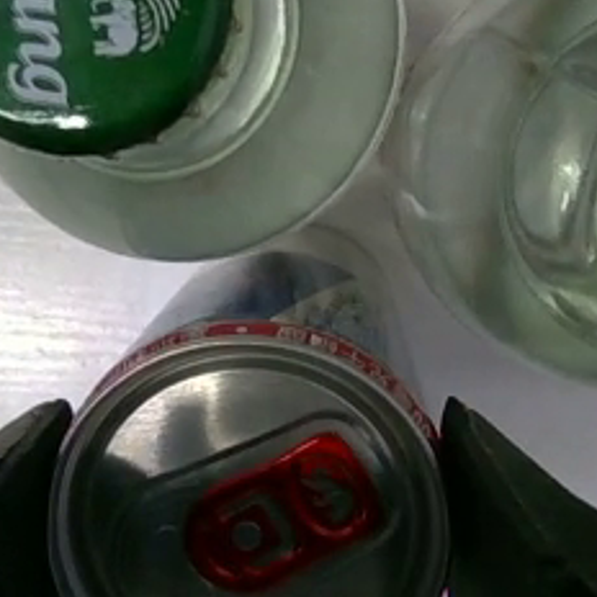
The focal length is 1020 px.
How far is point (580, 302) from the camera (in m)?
0.116
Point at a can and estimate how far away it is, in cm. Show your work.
Position in the image: (250, 539)
Edge pixels: (56, 566), (432, 427)
Apparent span = sqrt((432 - 56)**2 + (566 - 427)**2) = 401 px
Real span ~ 5.0 cm
Depth = focal length * real span / apparent span = 1020 * 5.0 / 401 = 12.7 cm
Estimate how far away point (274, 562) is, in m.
0.125
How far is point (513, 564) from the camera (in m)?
0.095
